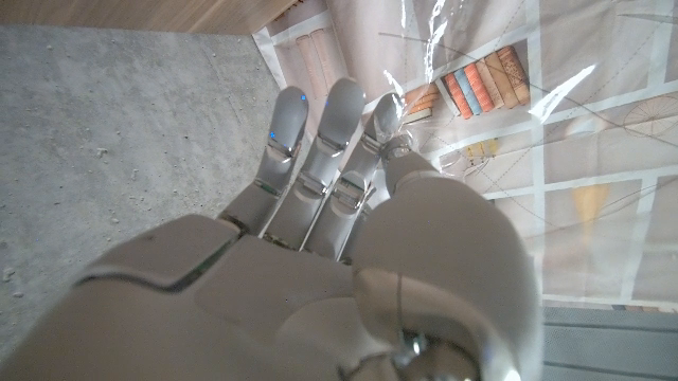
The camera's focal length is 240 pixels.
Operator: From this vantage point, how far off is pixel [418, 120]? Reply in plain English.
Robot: The distance between the lens and pixel [418, 120] is 553 millimeters.
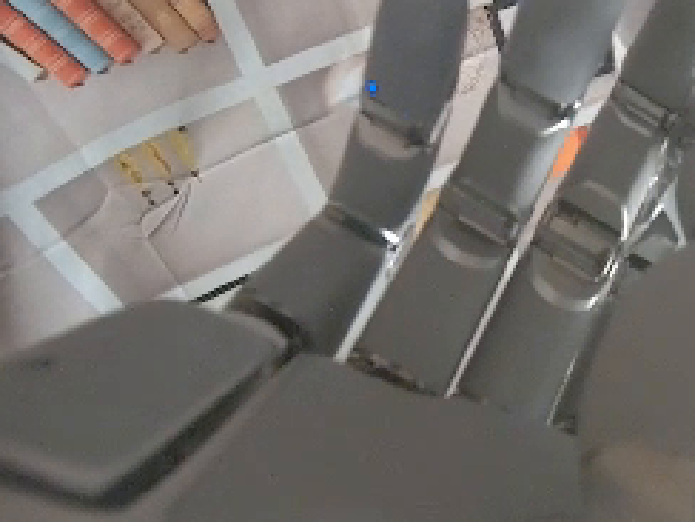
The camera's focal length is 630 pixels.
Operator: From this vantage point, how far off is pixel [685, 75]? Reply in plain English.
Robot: The distance between the lens and pixel [685, 75] is 105 millimeters.
